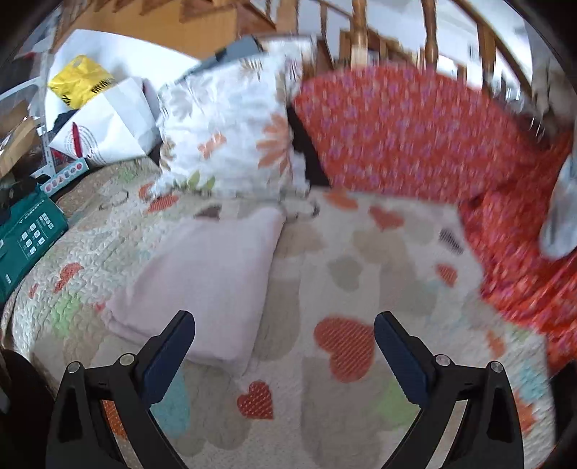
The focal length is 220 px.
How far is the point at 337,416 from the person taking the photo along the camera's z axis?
17.3cm

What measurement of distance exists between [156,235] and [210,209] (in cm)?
13.5

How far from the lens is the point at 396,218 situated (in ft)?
1.47

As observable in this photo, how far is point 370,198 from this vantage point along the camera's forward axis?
1.720 ft

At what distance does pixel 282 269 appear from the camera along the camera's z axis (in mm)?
328

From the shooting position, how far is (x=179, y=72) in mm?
554

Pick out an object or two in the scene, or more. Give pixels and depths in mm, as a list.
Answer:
- quilt [361,274]: 329 mm
- pink garment [202,278]: 285 mm

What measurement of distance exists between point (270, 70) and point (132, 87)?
0.58m

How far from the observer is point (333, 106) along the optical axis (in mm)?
455

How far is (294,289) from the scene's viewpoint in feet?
0.99

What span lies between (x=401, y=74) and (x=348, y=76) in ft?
0.44

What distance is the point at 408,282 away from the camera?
0.32 m

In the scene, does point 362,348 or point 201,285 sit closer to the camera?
point 362,348

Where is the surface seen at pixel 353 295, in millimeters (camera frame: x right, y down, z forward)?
(98, 68, 300)

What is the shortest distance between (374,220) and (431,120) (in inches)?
12.46

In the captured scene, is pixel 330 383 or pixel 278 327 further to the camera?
pixel 278 327

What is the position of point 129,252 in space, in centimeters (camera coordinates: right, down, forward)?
(-31.5, 1.1, 36.7)

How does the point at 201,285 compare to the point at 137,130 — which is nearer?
the point at 201,285
